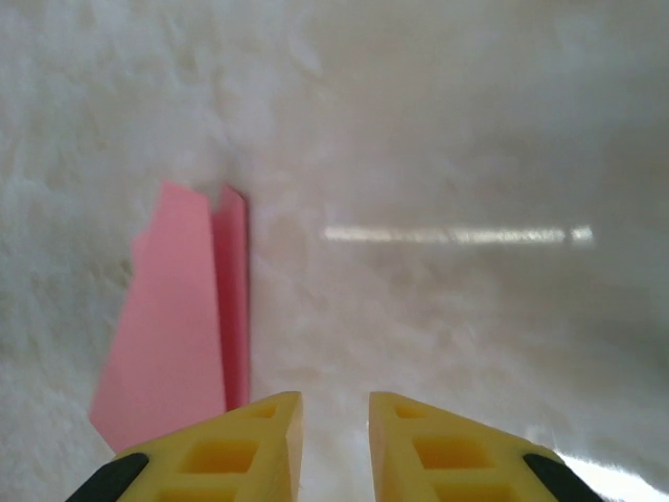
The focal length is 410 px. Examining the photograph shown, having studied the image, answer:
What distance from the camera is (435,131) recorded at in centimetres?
12.4

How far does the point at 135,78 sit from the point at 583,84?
0.201 metres

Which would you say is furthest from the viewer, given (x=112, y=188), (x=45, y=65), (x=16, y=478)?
(x=16, y=478)

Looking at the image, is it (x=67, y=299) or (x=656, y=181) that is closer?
(x=656, y=181)

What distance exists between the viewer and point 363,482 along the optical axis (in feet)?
0.500

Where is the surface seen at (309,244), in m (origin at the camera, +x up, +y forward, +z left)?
(0.004, 0.155, 0.009)

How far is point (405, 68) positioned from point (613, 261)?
8.1cm

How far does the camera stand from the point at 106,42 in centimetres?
21.9

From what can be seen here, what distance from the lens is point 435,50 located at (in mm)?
122

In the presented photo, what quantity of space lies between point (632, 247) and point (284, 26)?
0.134 m

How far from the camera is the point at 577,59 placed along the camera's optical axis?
10.2cm

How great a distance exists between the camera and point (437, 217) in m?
0.127

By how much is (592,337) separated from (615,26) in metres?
0.077

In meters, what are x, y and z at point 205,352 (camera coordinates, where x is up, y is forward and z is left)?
(-0.047, 0.196, 0.062)

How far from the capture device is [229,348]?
18.7 centimetres

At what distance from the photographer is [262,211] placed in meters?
0.167

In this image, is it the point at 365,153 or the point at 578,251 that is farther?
the point at 365,153
